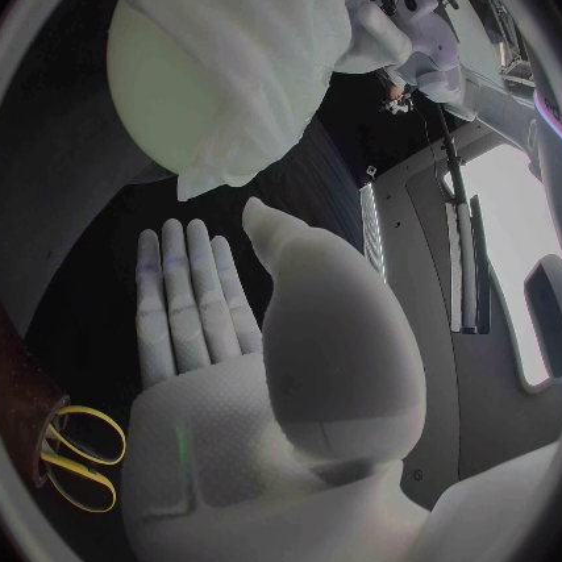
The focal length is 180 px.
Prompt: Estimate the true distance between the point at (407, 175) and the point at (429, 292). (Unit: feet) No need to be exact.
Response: 5 feet

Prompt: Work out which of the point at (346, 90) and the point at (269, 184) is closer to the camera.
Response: the point at (269, 184)

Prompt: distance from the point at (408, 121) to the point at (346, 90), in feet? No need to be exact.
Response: 3 feet

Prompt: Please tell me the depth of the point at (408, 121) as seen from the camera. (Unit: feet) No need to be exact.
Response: 5 feet

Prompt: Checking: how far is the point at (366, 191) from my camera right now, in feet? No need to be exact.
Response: 7 feet

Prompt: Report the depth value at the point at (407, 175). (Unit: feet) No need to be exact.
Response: 6 feet

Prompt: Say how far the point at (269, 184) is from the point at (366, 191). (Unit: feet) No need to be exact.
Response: 7 feet

